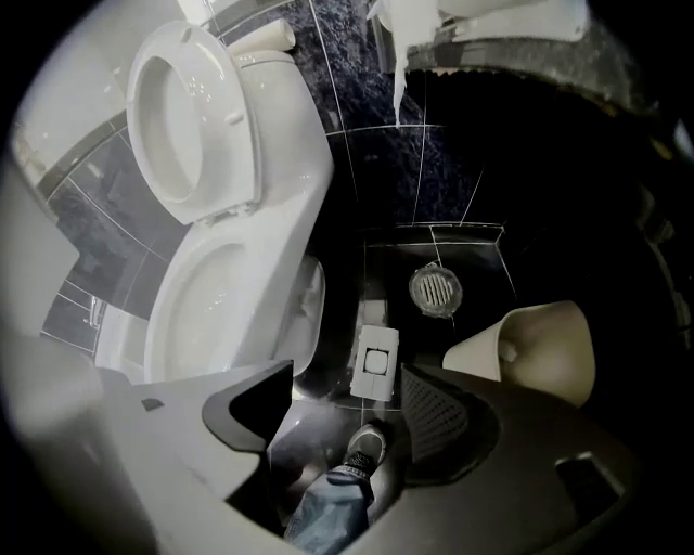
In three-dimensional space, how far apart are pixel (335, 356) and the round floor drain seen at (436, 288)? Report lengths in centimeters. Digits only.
43.1
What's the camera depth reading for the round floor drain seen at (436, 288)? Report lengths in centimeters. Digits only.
56.1
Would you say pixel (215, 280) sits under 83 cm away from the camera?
yes
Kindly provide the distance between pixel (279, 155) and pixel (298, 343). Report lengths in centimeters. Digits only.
49.5
